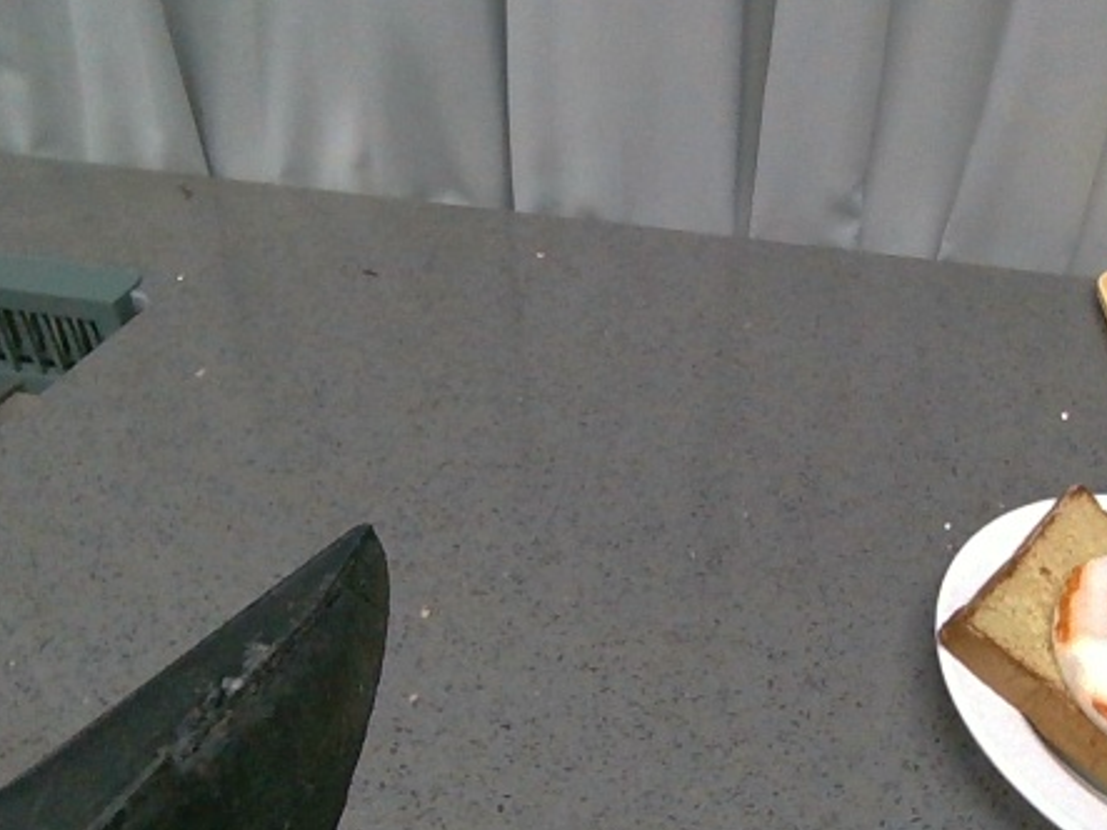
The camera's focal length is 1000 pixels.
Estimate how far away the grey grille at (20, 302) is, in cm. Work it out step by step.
Actual size ~ 8.3 cm
Opposite edges: (12, 382), (25, 258)
Apparent size = sqrt((25 - 12)**2 + (382 - 258)**2) = 125 px
Depth = focal length * actual size / apparent size = 1000 * 8.3 / 125 = 66.4 cm
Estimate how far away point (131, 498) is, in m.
0.482
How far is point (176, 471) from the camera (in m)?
0.502
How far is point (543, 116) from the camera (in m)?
0.735
